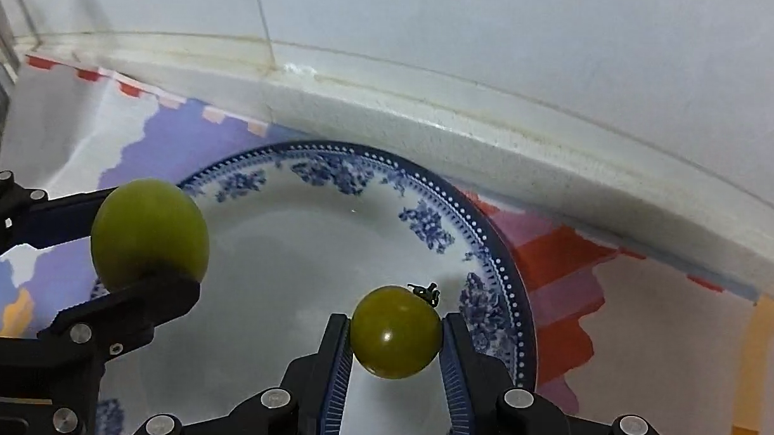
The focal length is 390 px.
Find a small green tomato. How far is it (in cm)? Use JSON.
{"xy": [395, 332], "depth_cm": 10.4}
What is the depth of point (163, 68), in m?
0.241
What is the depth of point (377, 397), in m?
0.146
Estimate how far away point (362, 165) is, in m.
0.205
